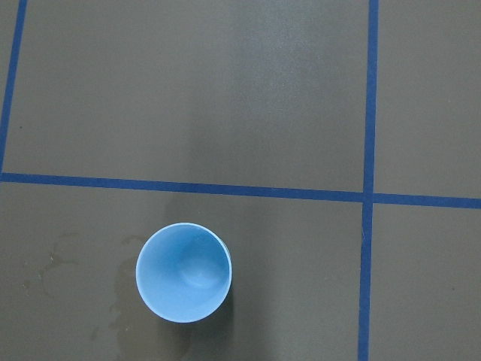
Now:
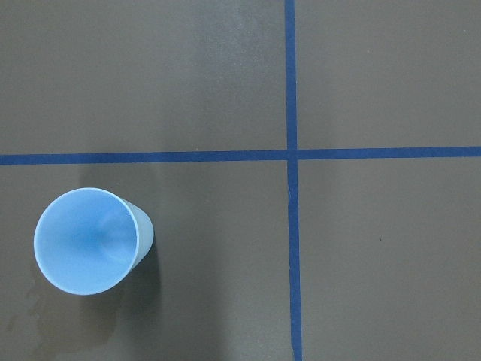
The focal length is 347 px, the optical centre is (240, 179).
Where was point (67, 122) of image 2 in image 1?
[156, 152]
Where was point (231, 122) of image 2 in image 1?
[309, 162]
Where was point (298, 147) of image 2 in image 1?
[375, 191]
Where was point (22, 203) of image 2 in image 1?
[111, 224]
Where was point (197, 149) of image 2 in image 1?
[275, 185]
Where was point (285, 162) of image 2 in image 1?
[360, 204]
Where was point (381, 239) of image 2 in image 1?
[454, 288]
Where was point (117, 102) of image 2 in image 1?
[203, 136]
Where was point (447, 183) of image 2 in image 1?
out of view
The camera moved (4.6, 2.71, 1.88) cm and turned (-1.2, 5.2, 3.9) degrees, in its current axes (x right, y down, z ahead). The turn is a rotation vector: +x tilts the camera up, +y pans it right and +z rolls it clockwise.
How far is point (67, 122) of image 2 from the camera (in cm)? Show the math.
Same point in image 1: (156, 152)
Lens distortion: small
Corrected for the turn = (156, 152) rotated by (1.2, -5.2, -3.9) degrees = (120, 151)
Disparity in x = 120 - 67 = 53 px
Pixels from centre = 120 - 240 = -120 px
Depth = (focal length * move right - pixels from centre * move ahead) / disparity = (347 * 4.6 - (-120) * 1.88) / 53 = (1596.2 - (-225.6)) / 53 = 1821.8 / 53 = 34.4 cm
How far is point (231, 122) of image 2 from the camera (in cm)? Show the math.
Same point in image 1: (309, 162)
Lens distortion: small
Corrected for the turn = (309, 162) rotated by (1.2, -5.2, -3.9) degrees = (275, 151)
Disparity in x = 275 - 231 = 44 px
Pixels from centre = 275 - 240 = 35 px
Depth = (focal length * move right - pixels from centre * move ahead) / disparity = (347 * 4.6 - 35 * 1.88) / 44 = (1596.2 - 65.8) / 44 = 1530.4 / 44 = 34.8 cm
